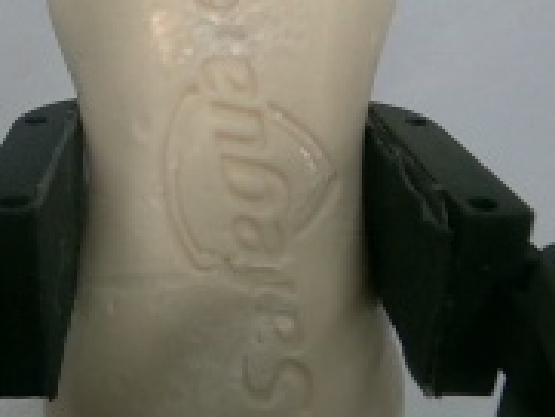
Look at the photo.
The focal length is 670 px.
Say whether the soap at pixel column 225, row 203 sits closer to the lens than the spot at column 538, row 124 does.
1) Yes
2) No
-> 1) Yes
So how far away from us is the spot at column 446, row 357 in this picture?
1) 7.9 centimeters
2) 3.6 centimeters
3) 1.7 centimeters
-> 1) 7.9 centimeters
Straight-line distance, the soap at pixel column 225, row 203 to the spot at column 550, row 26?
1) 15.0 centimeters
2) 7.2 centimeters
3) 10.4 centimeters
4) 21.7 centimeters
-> 1) 15.0 centimeters
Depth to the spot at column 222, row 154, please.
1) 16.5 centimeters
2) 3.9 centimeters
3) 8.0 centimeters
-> 3) 8.0 centimeters
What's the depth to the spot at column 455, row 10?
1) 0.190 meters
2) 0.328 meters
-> 1) 0.190 meters
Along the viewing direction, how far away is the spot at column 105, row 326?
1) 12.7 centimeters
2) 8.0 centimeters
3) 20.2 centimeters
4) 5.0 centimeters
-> 2) 8.0 centimeters
